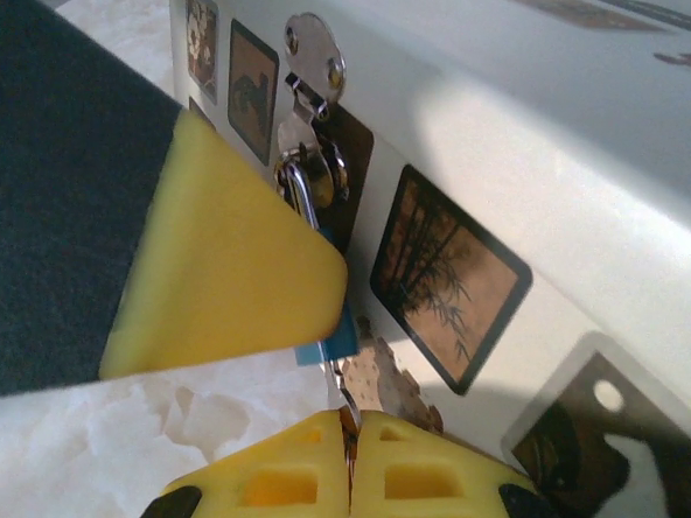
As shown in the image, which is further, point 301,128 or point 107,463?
point 107,463

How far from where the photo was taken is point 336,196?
0.090 meters

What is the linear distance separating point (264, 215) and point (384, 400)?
1.99 inches

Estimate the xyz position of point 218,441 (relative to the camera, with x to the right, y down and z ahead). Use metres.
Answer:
(-0.052, 0.074, 0.185)

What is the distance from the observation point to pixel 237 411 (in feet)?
0.629

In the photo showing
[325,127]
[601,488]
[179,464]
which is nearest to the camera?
[601,488]

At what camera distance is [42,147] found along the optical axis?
0.168ft

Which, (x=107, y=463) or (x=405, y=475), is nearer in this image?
(x=405, y=475)

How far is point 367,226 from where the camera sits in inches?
3.29

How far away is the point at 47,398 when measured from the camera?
21.2cm

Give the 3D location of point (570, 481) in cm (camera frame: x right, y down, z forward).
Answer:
(3.0, 3.0, 6.0)

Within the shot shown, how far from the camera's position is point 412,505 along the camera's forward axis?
0.060m

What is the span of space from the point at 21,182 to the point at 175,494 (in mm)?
44

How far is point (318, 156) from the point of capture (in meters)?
0.090

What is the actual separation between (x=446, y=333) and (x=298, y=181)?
41 millimetres

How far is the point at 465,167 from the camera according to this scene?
61 mm

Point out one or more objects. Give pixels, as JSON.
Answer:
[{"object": "key", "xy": [344, 403]}]

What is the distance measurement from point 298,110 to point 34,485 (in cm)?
19.7
